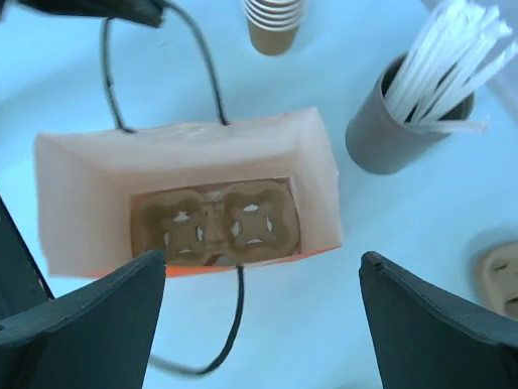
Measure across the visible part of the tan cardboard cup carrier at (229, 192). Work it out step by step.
Actual size ≈ 22.1 cm
Edges: (38, 211), (337, 182)
Apparent size = √((337 − 38)² + (211 − 182)²) = 300 px
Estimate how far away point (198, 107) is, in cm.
57.7
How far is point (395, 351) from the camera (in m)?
0.109
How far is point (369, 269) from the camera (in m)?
0.137
